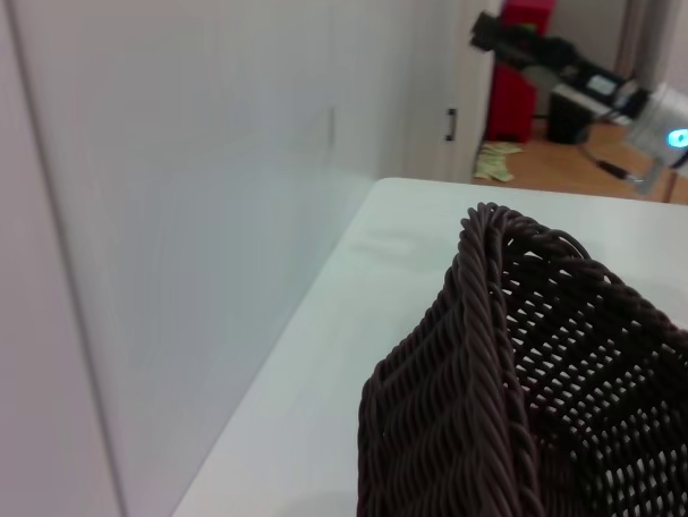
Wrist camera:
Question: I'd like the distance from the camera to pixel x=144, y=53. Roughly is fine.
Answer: roughly 0.34 meters

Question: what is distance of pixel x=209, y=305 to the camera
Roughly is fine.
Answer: roughly 0.46 meters

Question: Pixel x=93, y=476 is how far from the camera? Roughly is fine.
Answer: roughly 0.35 meters

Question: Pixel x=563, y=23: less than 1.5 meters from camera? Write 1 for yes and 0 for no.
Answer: 0

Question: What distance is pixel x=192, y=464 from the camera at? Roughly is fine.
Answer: roughly 0.47 meters

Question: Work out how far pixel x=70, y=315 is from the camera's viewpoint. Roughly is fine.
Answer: roughly 0.31 meters

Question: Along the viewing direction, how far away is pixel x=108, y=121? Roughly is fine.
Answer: roughly 0.32 meters

